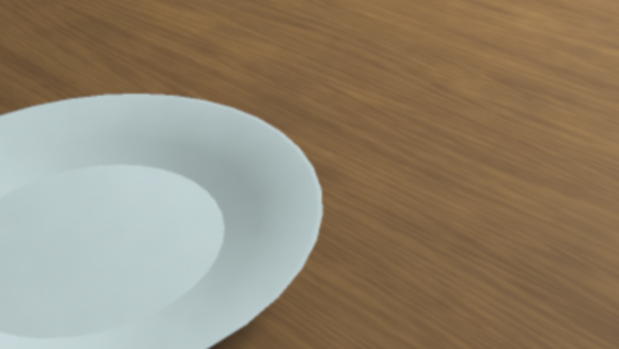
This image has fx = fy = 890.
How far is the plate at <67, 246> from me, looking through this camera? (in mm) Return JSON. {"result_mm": 452}
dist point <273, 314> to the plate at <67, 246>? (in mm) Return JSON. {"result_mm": 114}
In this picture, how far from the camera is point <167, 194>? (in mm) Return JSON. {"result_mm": 485}
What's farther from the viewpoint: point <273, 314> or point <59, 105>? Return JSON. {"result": "point <59, 105>"}
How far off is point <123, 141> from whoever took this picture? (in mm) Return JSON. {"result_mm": 521}
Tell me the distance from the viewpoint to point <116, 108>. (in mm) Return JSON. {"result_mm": 535}
